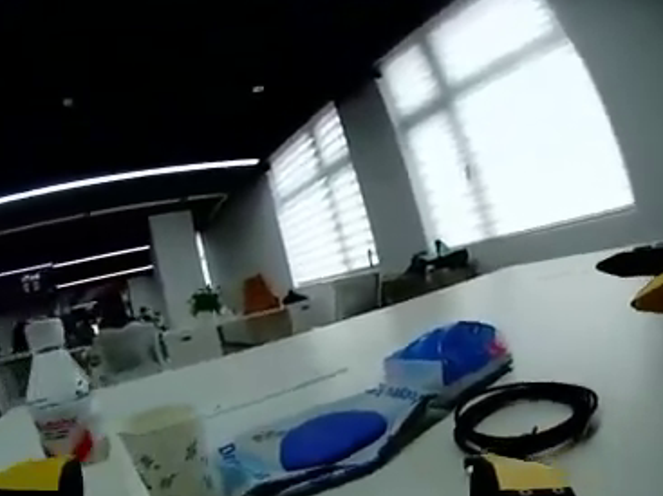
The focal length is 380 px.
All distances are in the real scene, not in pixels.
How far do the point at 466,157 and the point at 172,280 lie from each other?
13.360ft

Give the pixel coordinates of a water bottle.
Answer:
[55, 401]

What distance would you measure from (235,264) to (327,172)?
241.3 centimetres

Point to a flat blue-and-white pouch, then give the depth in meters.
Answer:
(320, 444), 0.321 meters

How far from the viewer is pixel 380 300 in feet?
9.886

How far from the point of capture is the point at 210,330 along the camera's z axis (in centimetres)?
341.4

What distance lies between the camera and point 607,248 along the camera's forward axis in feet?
6.164

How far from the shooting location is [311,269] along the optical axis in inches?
186.80

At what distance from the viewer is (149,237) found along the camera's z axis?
495.7cm

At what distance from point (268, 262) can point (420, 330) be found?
4837mm

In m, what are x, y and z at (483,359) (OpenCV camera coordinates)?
(0.183, 0.128, 0.417)

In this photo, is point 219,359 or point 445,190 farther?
point 445,190

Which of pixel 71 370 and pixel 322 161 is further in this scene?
pixel 322 161

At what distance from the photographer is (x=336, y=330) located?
119.9 centimetres

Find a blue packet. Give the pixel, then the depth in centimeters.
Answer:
(450, 356), 40.4 centimeters

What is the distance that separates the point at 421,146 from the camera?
3.104 meters

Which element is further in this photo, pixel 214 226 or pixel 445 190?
pixel 214 226

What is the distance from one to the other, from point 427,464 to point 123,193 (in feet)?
17.183

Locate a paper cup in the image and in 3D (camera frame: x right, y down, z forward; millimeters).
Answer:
[167,460], at (-119, 156, 231)

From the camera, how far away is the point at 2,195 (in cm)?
294.4

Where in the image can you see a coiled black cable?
[524, 415]

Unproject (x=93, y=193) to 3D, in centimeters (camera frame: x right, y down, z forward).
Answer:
(-303.8, -77.2, 423.0)
